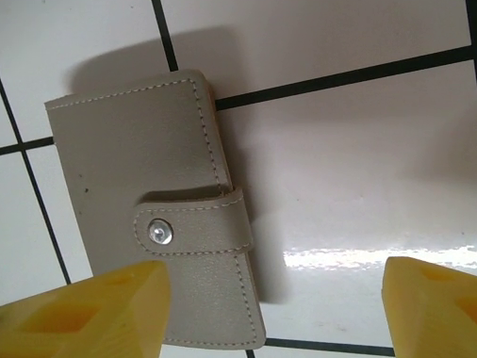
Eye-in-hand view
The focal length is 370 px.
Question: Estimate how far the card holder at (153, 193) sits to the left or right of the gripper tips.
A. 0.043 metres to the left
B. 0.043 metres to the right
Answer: A

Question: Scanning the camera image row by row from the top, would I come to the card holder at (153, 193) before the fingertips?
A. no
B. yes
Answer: B

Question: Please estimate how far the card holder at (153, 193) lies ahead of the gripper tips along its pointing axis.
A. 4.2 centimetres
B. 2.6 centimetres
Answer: A

